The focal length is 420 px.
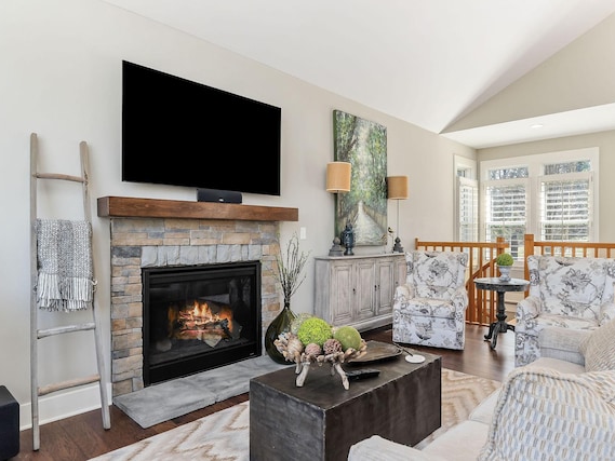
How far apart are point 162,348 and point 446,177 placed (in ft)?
16.8

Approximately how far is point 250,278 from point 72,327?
1569 millimetres

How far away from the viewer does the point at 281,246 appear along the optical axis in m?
4.07

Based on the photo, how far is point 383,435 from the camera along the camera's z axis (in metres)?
1.95

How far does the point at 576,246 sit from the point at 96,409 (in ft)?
16.9

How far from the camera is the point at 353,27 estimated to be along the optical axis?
3.78 meters

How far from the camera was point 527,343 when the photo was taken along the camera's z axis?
3.43m

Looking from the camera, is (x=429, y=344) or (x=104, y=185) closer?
(x=104, y=185)

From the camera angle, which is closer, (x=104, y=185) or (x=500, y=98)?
(x=104, y=185)

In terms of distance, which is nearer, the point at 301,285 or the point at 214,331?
the point at 214,331

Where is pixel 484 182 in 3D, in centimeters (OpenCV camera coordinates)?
(314, -84, 743)

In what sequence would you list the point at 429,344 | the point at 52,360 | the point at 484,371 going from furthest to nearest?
the point at 429,344 > the point at 484,371 > the point at 52,360

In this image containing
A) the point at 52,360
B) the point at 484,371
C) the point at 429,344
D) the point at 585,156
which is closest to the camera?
the point at 52,360

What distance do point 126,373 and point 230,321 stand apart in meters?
0.99

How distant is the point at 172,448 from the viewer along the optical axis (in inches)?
88.2

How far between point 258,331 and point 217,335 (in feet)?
1.28

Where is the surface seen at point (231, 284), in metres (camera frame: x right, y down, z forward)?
(-0.67, 0.48, 3.66)

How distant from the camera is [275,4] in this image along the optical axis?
129 inches

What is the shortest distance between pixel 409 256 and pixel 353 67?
7.03 ft

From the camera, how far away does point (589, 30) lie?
5071mm

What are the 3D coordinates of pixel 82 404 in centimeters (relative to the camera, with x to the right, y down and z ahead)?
(-150, 116, 275)

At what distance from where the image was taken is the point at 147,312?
9.99 ft

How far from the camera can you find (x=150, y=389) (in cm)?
297
